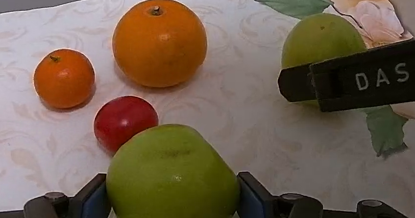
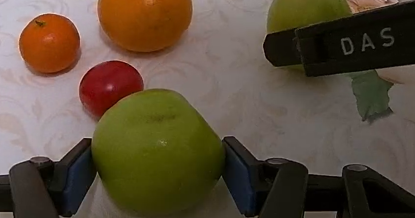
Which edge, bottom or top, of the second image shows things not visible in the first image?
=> bottom
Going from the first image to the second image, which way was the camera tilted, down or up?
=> down
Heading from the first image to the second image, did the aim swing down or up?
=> down
